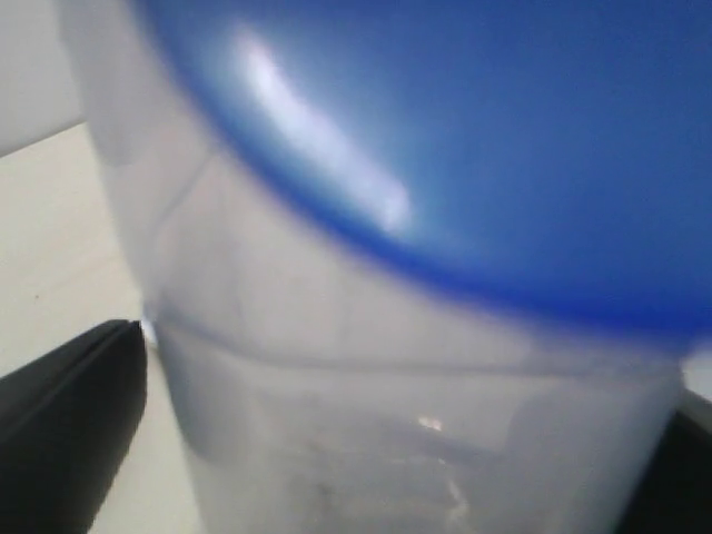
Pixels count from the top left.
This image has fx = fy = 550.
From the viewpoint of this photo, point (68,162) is 39.8 cm away.
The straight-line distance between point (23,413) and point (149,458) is 12.1 cm.
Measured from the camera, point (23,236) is 31.1 cm away.
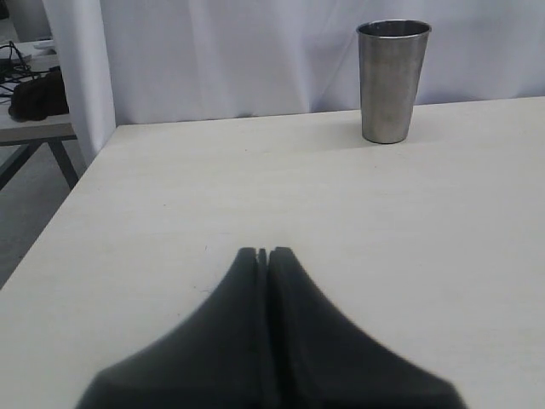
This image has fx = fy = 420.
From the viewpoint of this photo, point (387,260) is 38.0 cm away.
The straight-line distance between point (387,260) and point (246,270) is 30.6 cm.
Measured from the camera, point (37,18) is 144.6 cm away.
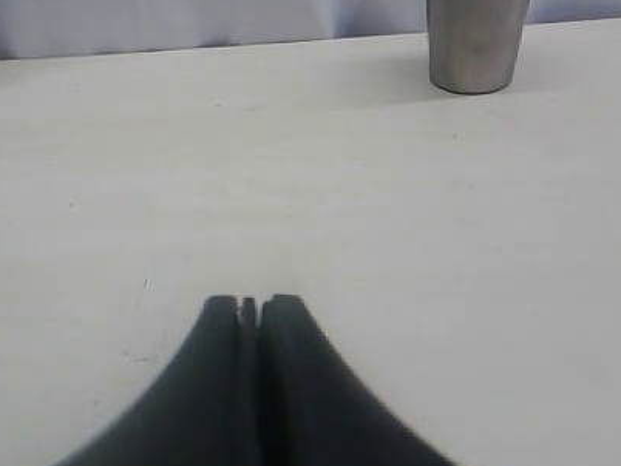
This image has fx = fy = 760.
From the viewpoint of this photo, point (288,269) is 41.6 cm away.
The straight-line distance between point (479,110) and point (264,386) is 47.9 cm.
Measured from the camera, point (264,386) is 10.1 cm away.
